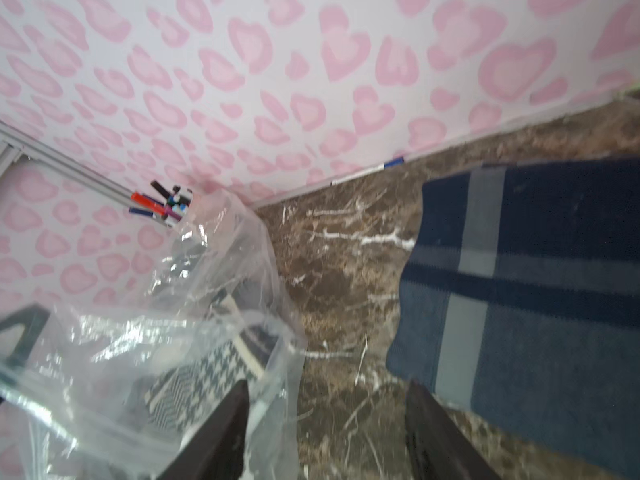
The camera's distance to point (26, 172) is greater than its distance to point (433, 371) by 402 millimetres.
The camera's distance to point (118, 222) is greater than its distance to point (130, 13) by 423 millimetres.
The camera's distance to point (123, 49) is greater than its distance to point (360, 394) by 79 millimetres.
